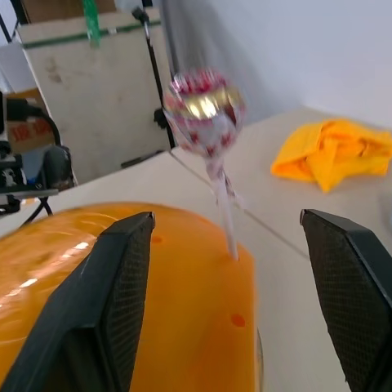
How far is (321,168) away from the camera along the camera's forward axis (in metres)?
0.473

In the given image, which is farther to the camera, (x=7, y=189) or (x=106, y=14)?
(x=106, y=14)

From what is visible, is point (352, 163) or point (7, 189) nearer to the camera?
point (7, 189)

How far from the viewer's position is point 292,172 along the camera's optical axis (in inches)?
20.12

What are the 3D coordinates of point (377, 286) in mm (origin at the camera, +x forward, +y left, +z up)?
(59, -35, -17)

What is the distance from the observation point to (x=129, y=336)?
7.3cm

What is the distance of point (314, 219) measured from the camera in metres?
0.095

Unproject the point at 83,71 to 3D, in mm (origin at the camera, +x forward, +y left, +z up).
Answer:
(955, 328, 365)

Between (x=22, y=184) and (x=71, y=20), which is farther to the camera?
(x=71, y=20)

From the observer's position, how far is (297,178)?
1.677 ft

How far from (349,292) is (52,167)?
21.7cm

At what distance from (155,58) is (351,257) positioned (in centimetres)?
105.0

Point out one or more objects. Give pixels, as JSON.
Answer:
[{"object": "pinkish lollipop", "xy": [202, 101]}]

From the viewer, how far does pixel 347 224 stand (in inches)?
3.09

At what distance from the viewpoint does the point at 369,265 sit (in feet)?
0.207

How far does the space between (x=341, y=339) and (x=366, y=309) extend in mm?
15

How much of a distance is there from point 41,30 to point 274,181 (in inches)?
30.97

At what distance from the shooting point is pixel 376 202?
0.450m
